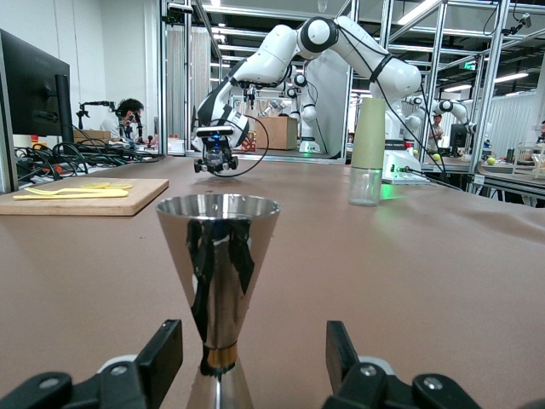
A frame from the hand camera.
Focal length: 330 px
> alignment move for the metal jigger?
0.8 cm left, then 5.8 cm up
